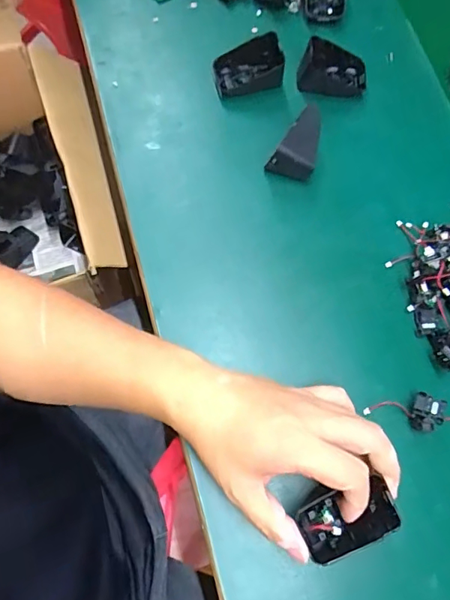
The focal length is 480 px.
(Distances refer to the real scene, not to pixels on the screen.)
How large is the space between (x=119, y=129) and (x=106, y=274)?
189mm

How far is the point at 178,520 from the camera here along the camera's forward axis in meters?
1.085

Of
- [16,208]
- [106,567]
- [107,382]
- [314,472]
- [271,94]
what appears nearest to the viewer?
[314,472]

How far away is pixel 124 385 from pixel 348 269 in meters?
0.223

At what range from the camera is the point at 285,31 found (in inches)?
19.81

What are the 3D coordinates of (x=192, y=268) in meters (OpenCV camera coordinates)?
(-0.030, -0.029, 0.446)

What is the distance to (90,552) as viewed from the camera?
393 mm

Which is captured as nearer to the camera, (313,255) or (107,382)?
(107,382)

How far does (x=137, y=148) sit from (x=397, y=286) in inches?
10.86

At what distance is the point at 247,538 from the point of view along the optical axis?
0.370 meters

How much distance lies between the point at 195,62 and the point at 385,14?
21.3 centimetres

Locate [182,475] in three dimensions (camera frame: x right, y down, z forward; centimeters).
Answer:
(-9.1, 37.6, 105.9)

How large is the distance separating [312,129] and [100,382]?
0.290 meters

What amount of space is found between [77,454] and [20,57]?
52.6 cm

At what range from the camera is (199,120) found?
47.6 centimetres

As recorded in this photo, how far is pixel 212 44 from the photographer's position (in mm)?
493

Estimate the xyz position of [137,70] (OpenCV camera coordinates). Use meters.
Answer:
(-0.090, -0.236, 0.490)

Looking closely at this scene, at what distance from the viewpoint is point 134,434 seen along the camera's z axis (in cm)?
55.8

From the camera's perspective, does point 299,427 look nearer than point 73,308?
Yes

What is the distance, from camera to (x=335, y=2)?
0.503m

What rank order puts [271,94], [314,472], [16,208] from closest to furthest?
[314,472] → [271,94] → [16,208]

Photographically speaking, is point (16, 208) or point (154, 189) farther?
point (16, 208)

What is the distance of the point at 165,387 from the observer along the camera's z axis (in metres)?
0.354
